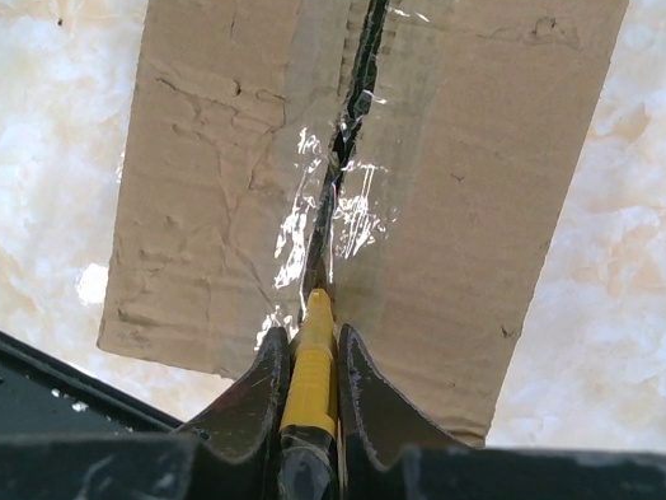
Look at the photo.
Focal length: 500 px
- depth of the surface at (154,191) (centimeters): 19.1
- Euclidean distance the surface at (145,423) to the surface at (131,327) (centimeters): 15.4
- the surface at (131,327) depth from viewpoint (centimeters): 19.9
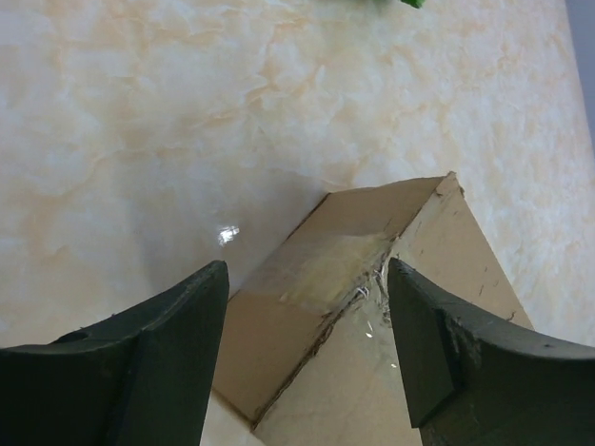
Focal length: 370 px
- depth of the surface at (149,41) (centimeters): 22.3
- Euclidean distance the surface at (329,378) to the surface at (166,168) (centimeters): 15.1
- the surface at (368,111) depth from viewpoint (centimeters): 32.0
